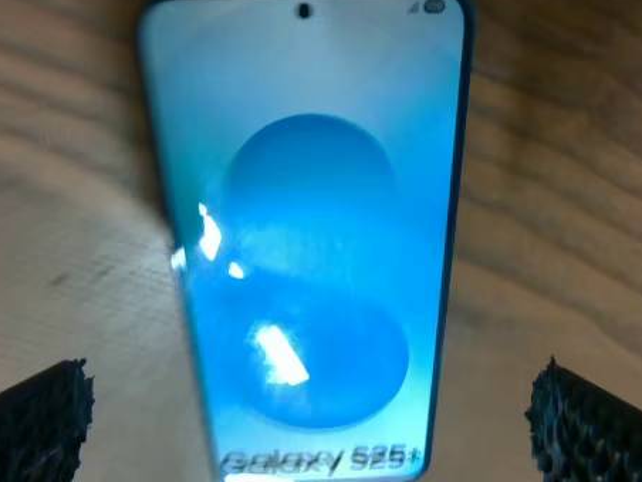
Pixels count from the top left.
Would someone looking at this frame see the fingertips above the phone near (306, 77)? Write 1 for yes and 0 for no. 0
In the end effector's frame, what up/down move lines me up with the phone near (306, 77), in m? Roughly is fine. 0.06 m up
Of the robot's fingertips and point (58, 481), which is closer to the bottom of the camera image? point (58, 481)
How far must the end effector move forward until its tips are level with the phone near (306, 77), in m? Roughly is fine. 0.04 m
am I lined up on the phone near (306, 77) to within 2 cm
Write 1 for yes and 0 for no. 0
